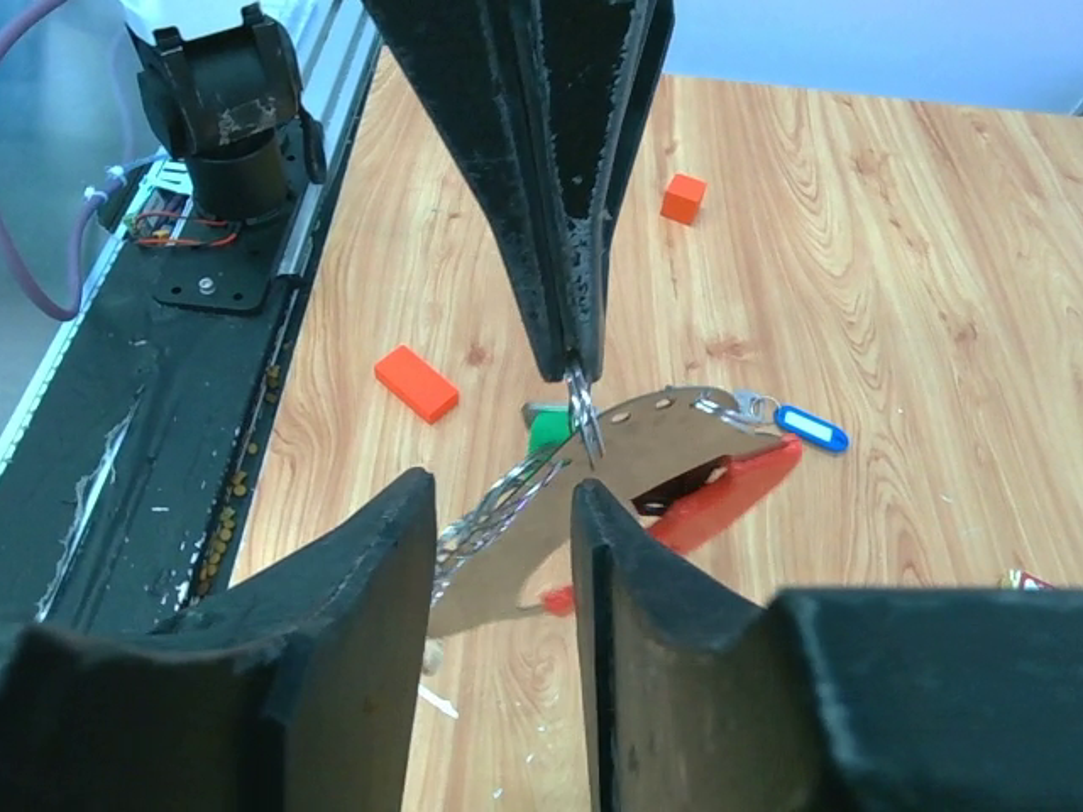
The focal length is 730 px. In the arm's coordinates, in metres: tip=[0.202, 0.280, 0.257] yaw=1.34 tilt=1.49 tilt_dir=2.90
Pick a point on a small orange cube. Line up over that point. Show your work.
Small orange cube: pixel (684, 197)
Going straight down, the gripper lands at: (458, 731)
Offset right in the image ~ 0.147 m
Offset up in the image ~ 0.368 m
Image right, in the arm's axes = (cos(yaw), sin(yaw)) = (cos(1.34), sin(1.34)) = (0.229, 0.973)
Image up, in the arm's axes = (-sin(yaw), cos(yaw)) = (-0.973, 0.229)
Move = offset right * image right + offset up * image up = 0.147 * (0.229, 0.973) + 0.368 * (-0.973, 0.229) = (-0.324, 0.227) m
Target = tip + move = (0.202, 0.280) + (-0.324, 0.227) = (-0.122, 0.507) m
Length of the move = sqrt((-0.324)**2 + 0.227**2) = 0.396 m
Lined up before the move (within 0.02 m)? 0.396 >= 0.02, so no
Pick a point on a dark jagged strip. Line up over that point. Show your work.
Dark jagged strip: pixel (679, 486)
Going straight down, the gripper lands at: (458, 731)
Offset right in the image ~ 0.042 m
Offset up in the image ~ 0.009 m
Image right, in the arm's axes = (cos(yaw), sin(yaw)) = (cos(1.34), sin(1.34)) = (0.229, 0.973)
Image up, in the arm's axes = (-sin(yaw), cos(yaw)) = (-0.973, 0.229)
Move = offset right * image right + offset up * image up = 0.042 * (0.229, 0.973) + 0.009 * (-0.973, 0.229) = (0.001, 0.043) m
Target = tip + move = (0.202, 0.280) + (0.001, 0.043) = (0.203, 0.323) m
Length of the move = sqrt(0.001**2 + 0.043**2) = 0.043 m
Lined up before the move (within 0.02 m)? 0.043 >= 0.02, so no
